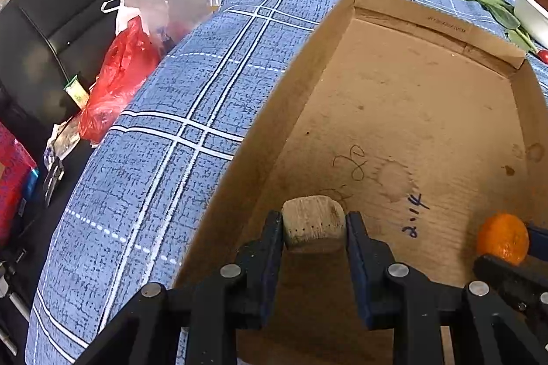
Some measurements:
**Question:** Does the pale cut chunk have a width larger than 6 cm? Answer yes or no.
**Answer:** no

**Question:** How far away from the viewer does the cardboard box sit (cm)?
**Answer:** 12.8 cm

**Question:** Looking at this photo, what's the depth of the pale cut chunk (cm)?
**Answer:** 10.5 cm

